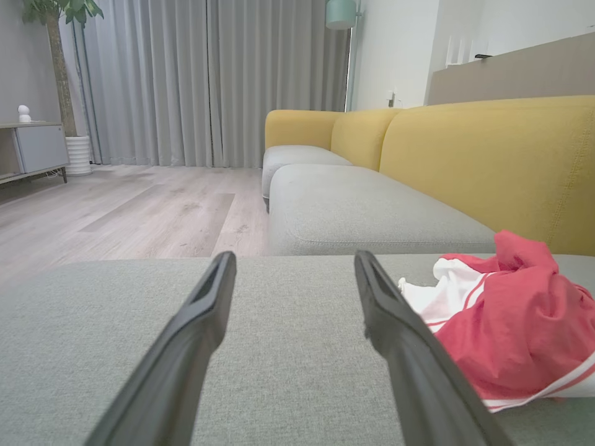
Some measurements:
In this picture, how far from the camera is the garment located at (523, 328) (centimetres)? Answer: 21.1
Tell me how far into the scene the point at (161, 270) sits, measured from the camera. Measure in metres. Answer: 0.417
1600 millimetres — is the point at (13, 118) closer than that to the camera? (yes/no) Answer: no
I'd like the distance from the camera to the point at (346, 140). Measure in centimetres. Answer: 233.1
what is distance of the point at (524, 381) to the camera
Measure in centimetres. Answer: 20.7
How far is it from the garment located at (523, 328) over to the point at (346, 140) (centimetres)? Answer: 224.1
